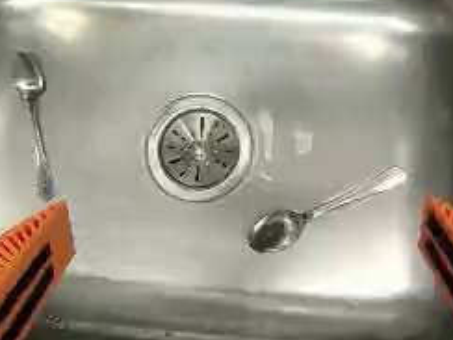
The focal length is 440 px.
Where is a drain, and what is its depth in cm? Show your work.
Pixel: (197, 145)
Opposite edges: (199, 95), (199, 201)
Size in pixels = 201 - 95 = 106 px
Physical size ≈ 11.0 cm
Distance = focal length · physical size / size in pixels = 440 · 11.0 / 106 = 45.7 cm
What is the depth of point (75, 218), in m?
0.45
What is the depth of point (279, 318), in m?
0.41
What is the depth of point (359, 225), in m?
0.43
